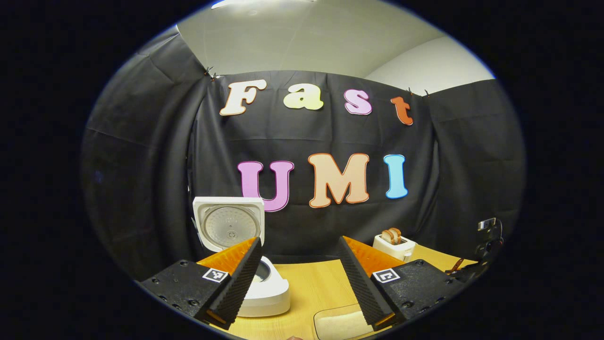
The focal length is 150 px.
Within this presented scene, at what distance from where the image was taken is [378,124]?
0.897 m

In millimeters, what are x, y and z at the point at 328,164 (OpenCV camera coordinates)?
(133, -46, 810)

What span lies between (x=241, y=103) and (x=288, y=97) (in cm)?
29.6

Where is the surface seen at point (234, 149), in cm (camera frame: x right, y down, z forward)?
(-38.4, -13.9, 77.1)

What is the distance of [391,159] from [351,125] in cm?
36.9

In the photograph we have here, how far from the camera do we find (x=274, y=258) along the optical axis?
0.748 m

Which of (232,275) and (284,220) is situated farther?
(284,220)

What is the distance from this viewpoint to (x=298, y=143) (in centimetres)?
80.6

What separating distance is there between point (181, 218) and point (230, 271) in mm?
750

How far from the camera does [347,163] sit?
0.827 m

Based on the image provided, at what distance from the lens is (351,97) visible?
89.3cm

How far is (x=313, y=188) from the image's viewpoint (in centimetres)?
79.3

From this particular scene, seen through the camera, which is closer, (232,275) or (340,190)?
(232,275)

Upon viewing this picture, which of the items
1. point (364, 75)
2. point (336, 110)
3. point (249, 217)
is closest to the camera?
point (249, 217)

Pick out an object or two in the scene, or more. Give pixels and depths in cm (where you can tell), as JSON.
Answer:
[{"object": "desk", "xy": [311, 283], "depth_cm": 47.1}, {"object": "toaster", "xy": [393, 243], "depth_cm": 59.0}, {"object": "open rice cooker", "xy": [267, 298]}]

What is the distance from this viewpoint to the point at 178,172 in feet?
1.881

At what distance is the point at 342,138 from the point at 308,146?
211 mm

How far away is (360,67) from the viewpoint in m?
2.176
